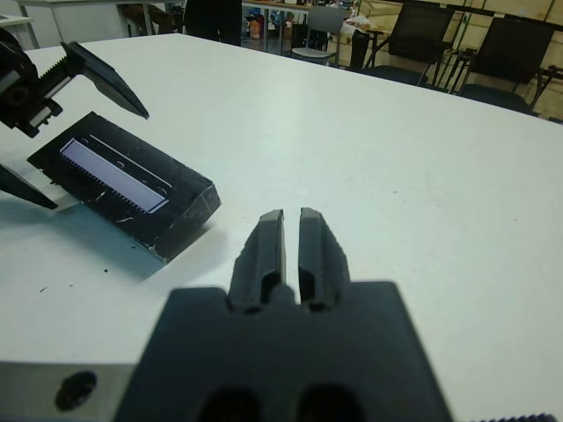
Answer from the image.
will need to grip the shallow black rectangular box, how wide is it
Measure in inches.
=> approx. 2.1 in
